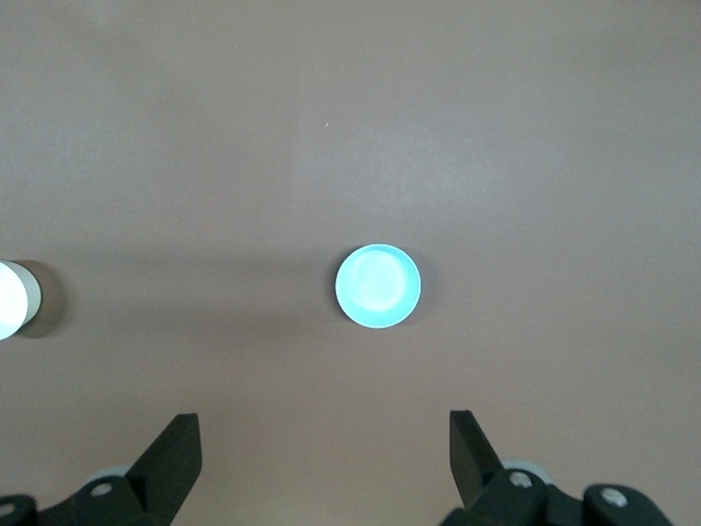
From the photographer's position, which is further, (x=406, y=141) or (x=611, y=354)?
(x=611, y=354)

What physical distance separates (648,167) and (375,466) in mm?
622

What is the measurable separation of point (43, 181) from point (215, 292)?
0.299 metres

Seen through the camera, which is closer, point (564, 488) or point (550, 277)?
point (550, 277)

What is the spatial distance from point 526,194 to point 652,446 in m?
0.460

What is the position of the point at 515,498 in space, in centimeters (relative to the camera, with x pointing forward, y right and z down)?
(9.8, 3.8, 5.4)

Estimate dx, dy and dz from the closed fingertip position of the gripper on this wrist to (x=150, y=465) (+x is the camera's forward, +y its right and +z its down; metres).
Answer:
(-0.048, -0.045, -0.005)

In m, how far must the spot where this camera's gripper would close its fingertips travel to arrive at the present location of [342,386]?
0.515

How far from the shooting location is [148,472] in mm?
114

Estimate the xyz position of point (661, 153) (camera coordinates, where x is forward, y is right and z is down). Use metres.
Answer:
(0.622, 0.456, -0.164)

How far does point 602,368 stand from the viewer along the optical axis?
25.98 inches

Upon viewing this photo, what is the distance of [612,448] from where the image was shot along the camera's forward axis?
677 millimetres

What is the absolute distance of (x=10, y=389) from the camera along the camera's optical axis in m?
0.655

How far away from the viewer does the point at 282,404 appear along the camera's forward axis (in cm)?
66.5

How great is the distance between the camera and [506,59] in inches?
23.73

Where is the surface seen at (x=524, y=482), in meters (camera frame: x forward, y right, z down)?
(0.103, 0.042, 0.053)

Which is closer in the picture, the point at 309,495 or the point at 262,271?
the point at 262,271

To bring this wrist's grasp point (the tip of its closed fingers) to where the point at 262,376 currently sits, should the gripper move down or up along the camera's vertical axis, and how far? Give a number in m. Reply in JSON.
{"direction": "down", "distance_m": 0.114}

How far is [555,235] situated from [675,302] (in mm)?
220

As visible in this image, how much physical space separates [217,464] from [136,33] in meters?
0.660

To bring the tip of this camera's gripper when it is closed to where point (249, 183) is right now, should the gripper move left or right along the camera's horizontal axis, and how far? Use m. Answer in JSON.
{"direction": "left", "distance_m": 0.142}

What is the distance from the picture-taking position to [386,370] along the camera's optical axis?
66.0 centimetres

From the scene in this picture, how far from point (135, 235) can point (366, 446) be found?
48.4 cm

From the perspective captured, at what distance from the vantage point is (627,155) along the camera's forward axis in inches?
24.45

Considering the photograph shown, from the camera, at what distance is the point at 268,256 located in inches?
25.08
